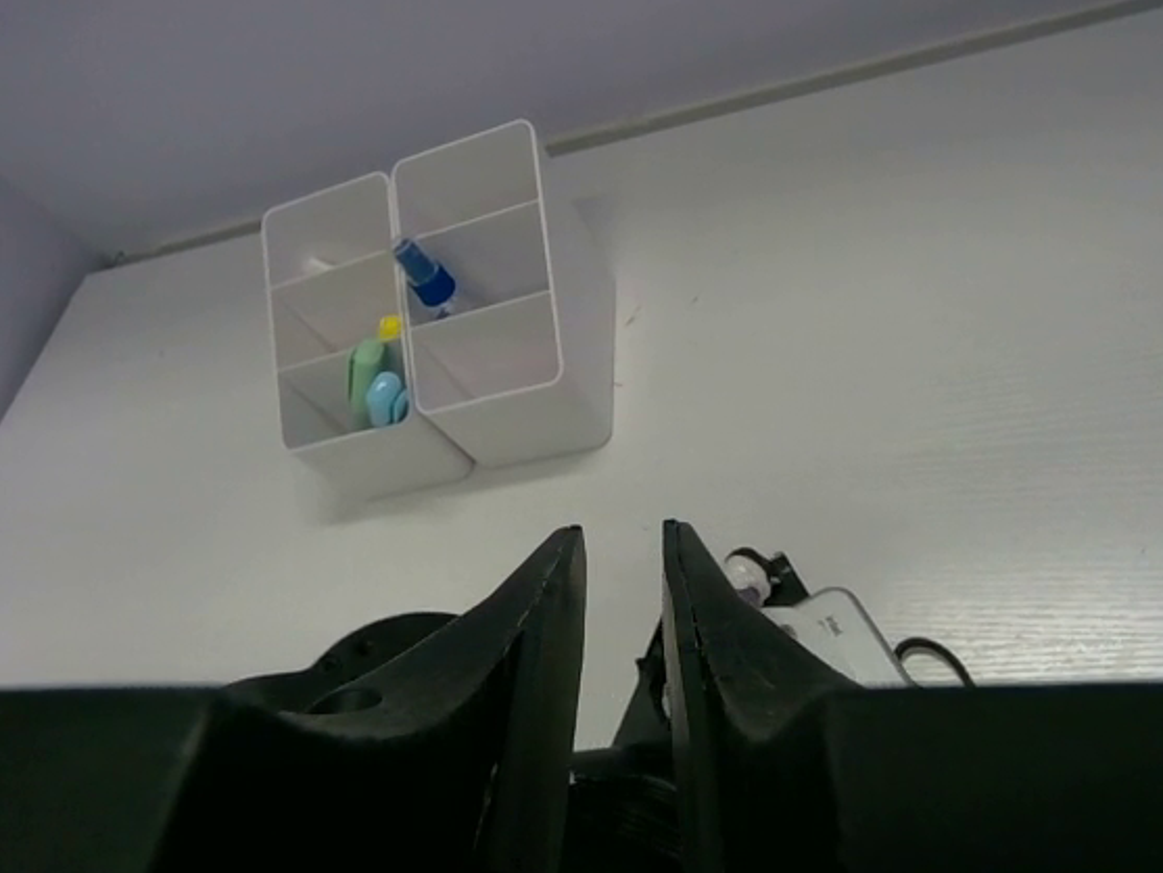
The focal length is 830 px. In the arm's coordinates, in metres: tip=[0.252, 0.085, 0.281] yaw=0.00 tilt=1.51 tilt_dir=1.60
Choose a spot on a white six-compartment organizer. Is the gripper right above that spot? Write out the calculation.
White six-compartment organizer: at (543, 305)
Going straight down, the gripper lands at: (866, 822)
Gap right in the image ≈ -0.123 m
Gap up in the image ≈ 0.260 m
Image right, in the arm's axes = (cos(yaw), sin(yaw)) = (cos(0.00), sin(0.00)) = (1.000, 0.000)
Image up, in the arm's axes = (-sin(yaw), cos(yaw)) = (0.000, 1.000)
Move = gap right × image right + gap up × image up = -0.123 × (1.000, 0.000) + 0.260 × (0.000, 1.000) = (-0.123, 0.260) m
New position = tip + move = (0.252, 0.085) + (-0.123, 0.260) = (0.129, 0.345) m
Distance to move = √((-0.123)² + 0.260²) = 0.288 m
Lined up (within 0.02 m)? 0.288 ≥ 0.02, so no
